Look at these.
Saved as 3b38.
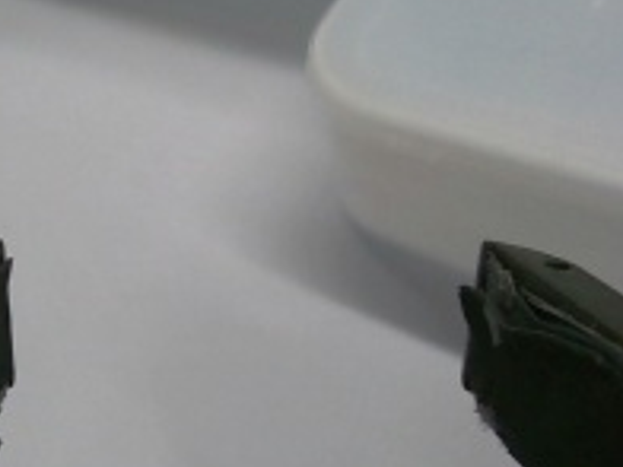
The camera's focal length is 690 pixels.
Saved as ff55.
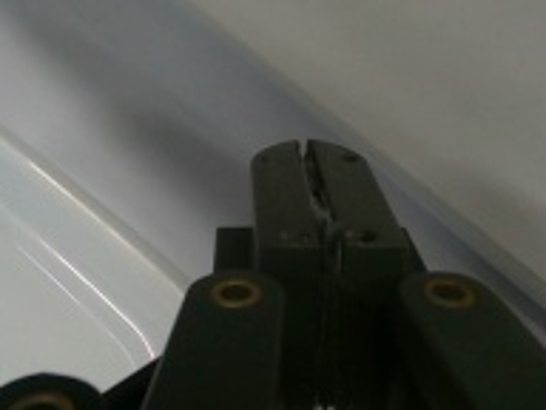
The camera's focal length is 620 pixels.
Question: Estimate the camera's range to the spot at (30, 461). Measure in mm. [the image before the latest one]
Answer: Estimated at 195 millimeters.

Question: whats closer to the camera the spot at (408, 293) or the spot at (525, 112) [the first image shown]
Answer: Going with the spot at (525, 112).

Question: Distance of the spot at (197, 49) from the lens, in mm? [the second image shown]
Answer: Around 197 millimeters.

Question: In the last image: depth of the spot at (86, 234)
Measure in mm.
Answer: Roughly 180 millimeters from the viewpoint.

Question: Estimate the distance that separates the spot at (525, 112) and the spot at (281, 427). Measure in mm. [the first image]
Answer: That's roughly 103 millimeters.

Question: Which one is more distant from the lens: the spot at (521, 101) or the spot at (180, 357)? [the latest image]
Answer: That would be the spot at (521, 101).

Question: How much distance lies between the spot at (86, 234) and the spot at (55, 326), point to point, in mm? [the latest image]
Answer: About 27 millimeters, straight-line.

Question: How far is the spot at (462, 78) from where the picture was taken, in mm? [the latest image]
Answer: Roughly 172 millimeters.

